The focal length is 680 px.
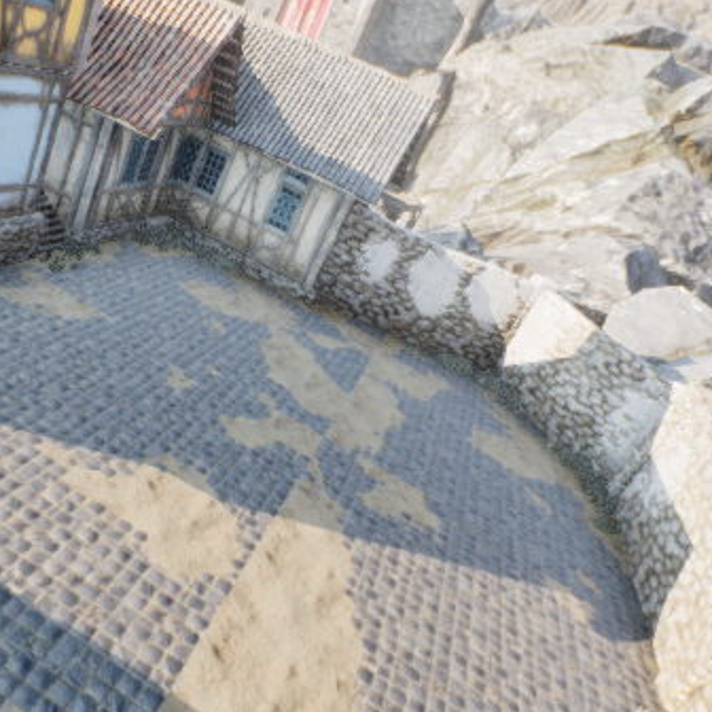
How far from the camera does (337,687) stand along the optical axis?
808 centimetres

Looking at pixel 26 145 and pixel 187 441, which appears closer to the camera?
pixel 187 441

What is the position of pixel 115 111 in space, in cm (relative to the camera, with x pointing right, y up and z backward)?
(-538, 543, -1439)

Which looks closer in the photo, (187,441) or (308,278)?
(187,441)

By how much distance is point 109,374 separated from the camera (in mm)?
11564

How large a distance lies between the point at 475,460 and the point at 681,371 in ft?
19.6

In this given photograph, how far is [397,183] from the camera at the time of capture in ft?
75.3

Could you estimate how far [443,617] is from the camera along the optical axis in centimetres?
1025

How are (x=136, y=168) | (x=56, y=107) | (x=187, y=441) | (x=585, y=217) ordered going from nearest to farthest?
(x=187, y=441)
(x=56, y=107)
(x=136, y=168)
(x=585, y=217)

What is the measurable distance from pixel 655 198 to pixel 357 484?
23149mm

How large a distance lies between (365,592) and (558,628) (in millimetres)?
3557

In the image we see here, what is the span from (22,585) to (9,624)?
1.74ft

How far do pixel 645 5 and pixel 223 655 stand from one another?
85881 mm

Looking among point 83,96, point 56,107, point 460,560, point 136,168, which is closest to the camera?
point 460,560

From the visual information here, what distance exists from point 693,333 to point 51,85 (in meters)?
18.1

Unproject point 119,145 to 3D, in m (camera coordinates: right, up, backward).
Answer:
(-5.71, 5.05, -15.55)

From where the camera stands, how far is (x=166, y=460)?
33.5 feet

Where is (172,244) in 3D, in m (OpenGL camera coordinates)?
(-5.34, 3.19, -18.88)

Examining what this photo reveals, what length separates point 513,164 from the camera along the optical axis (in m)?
39.7

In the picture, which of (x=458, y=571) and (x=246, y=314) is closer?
(x=458, y=571)

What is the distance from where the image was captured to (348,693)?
8.07m

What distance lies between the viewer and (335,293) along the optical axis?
20.3 meters

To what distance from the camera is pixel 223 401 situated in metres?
12.7
